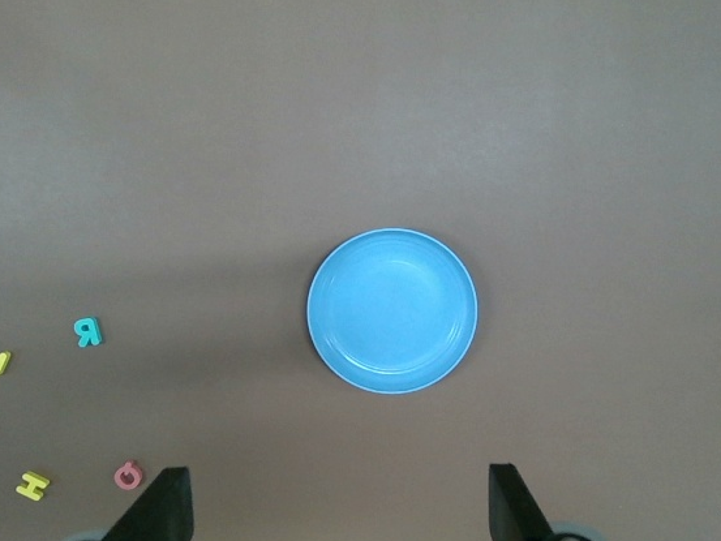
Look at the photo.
Input: please estimate depth for the blue plate located at 393,310
Output: Roughly 60.1 cm.
Input: Estimate how far the blue plate located at 393,310 lies from the surface at 290,248 in the physical scene.
Output: 14.2 cm or so.
Input: I want to know how far the surface at 470,406 is from the camera.
Output: Roughly 62.0 cm.
Input: How far off is the surface at 290,248 from whoever took this picture?
Output: 59.8 cm from the camera.
